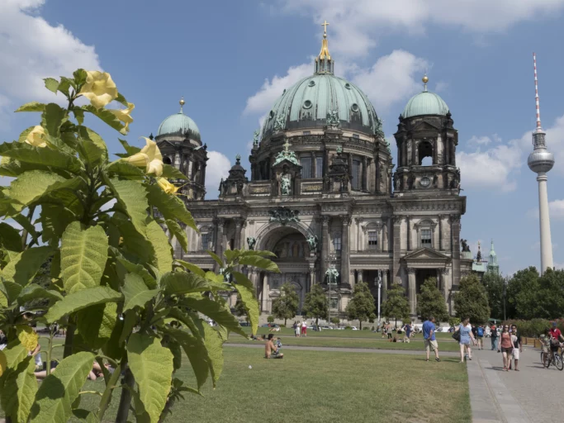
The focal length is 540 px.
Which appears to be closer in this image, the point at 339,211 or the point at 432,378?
the point at 432,378

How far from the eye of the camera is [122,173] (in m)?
2.61

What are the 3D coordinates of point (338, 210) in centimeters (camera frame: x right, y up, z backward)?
(728, 16, -6996)

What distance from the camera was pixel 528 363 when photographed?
26124mm

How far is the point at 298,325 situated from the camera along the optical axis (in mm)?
47421

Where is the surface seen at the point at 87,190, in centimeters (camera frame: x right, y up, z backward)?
(-92, 10, -257)

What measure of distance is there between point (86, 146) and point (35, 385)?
110cm

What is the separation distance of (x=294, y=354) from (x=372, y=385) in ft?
37.0

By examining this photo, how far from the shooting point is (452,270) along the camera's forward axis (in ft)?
209

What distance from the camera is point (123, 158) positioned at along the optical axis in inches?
110

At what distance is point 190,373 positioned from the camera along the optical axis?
15759 millimetres

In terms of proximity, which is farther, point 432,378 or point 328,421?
point 432,378

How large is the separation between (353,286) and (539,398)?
5380 cm

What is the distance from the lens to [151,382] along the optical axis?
2.17 m

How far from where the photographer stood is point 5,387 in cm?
245

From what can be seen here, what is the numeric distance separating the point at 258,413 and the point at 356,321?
56222 mm

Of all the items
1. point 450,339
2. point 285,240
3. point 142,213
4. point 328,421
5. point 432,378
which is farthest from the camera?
point 285,240

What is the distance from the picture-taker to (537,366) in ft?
79.6

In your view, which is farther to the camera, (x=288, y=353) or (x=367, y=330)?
(x=367, y=330)

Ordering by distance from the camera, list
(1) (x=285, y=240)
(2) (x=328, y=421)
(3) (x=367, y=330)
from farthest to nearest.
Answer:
(1) (x=285, y=240) > (3) (x=367, y=330) > (2) (x=328, y=421)

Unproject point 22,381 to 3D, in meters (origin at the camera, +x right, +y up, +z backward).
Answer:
(-1.15, -0.75, -2.41)

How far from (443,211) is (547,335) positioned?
129ft

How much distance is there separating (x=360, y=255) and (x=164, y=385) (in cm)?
6756
